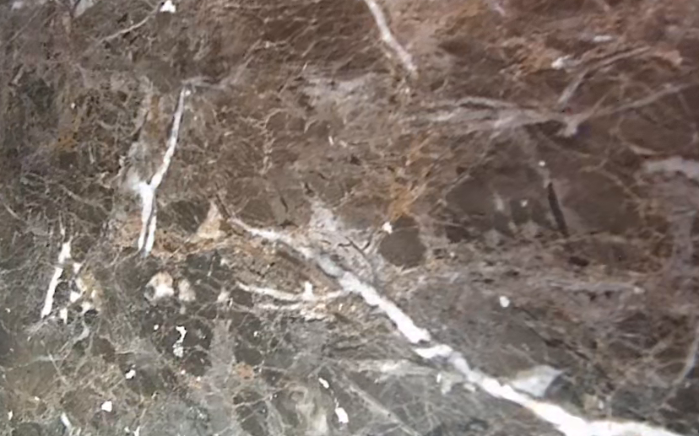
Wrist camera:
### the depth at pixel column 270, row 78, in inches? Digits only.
9.4

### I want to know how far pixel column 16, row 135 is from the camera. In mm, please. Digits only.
303

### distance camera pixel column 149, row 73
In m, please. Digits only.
0.268

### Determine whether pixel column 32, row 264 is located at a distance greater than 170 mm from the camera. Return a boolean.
True

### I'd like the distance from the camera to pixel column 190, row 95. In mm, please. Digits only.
256

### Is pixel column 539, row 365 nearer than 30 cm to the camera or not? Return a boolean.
True

